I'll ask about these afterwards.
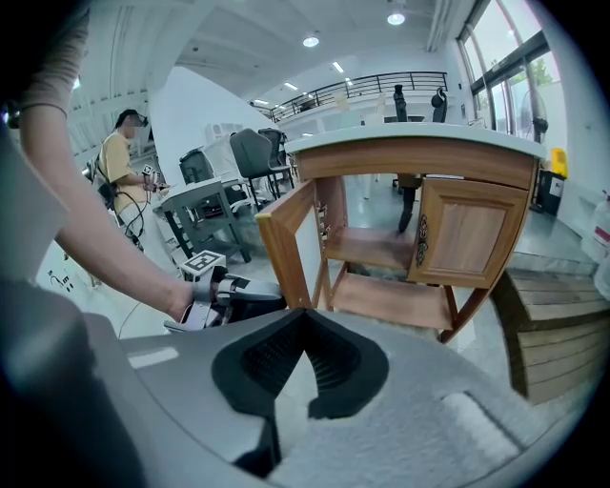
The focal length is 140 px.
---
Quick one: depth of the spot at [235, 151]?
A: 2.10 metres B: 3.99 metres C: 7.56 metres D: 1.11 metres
D
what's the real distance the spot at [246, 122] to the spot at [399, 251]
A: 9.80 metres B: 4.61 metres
B
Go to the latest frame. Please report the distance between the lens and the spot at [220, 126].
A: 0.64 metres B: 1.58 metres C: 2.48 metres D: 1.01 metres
C
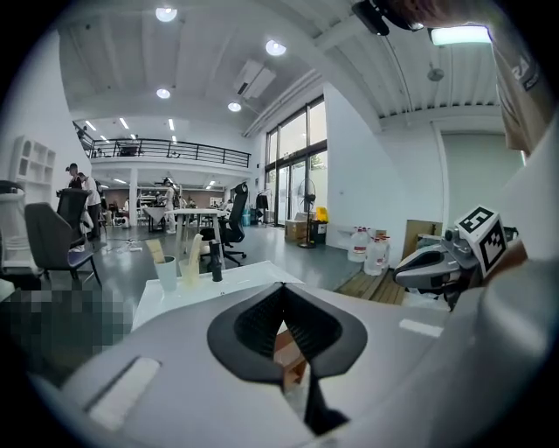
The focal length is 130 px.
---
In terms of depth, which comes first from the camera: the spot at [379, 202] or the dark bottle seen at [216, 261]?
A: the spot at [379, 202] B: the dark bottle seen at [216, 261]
B
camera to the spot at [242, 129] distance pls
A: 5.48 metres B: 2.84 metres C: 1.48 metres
A
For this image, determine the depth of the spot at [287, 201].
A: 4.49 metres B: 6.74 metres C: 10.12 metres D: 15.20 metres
A
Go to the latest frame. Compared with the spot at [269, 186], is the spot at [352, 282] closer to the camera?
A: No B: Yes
B
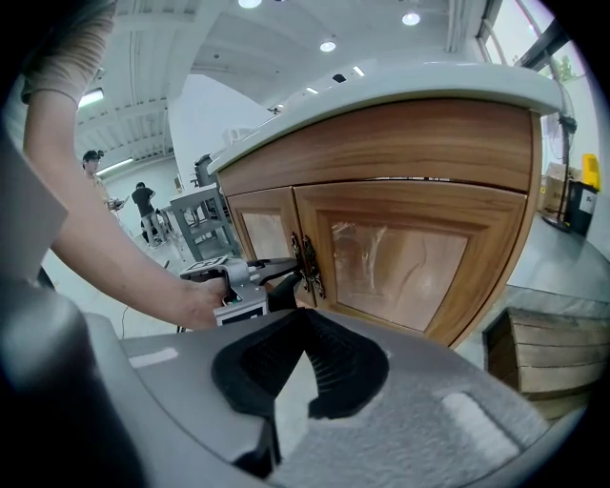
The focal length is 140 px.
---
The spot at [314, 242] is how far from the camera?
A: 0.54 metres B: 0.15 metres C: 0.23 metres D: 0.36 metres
C
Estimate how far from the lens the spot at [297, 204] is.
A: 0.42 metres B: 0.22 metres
B
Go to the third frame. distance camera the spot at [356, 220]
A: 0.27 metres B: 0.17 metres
B
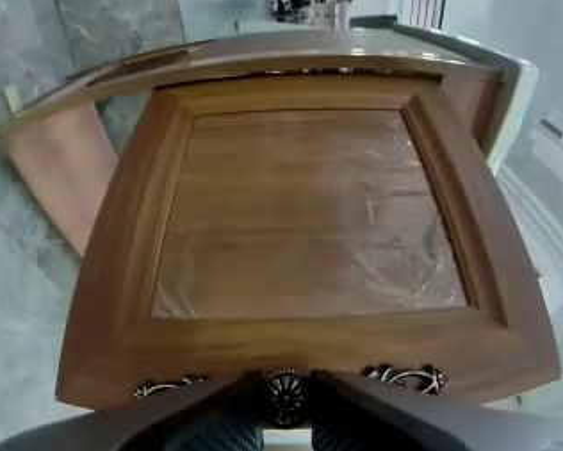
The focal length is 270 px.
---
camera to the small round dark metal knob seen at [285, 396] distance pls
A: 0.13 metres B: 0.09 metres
B
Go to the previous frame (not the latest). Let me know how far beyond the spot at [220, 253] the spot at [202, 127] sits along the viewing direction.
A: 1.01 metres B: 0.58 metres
A
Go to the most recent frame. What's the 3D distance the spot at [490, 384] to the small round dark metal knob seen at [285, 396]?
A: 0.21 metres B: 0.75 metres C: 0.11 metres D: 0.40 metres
C
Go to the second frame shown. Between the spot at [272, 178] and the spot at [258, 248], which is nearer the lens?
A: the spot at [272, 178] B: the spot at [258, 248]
B
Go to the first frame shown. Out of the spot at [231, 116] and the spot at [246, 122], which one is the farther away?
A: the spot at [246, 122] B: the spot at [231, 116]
A
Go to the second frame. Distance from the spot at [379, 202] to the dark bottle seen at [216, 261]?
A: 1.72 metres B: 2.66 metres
B
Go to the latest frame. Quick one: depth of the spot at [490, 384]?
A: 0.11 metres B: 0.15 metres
A
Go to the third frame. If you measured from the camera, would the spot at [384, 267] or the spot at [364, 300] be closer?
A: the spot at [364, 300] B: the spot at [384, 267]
B
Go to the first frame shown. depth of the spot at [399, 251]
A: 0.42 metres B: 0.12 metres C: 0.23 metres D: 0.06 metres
A
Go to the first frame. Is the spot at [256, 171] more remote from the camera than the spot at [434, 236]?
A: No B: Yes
B
